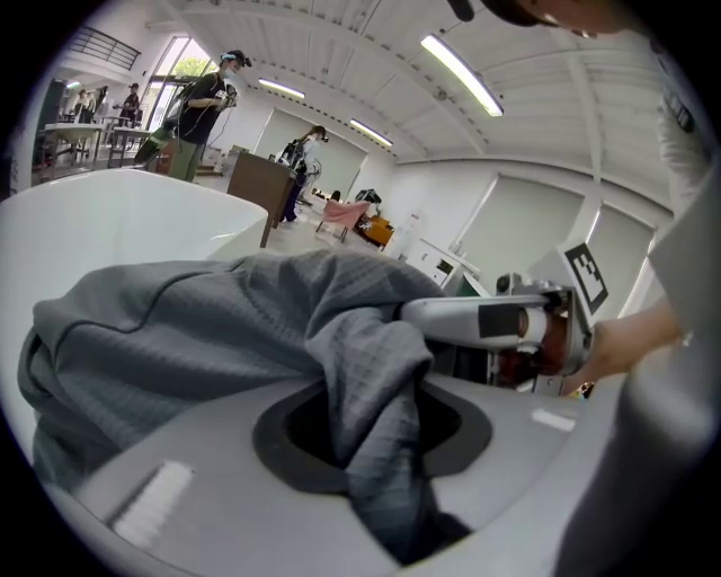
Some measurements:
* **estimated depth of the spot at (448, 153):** 9.6 feet
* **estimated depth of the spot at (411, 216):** 10.8 feet
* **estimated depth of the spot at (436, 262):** 7.5 feet
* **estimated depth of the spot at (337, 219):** 8.8 feet
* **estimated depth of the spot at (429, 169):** 11.6 feet
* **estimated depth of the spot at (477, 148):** 6.6 feet
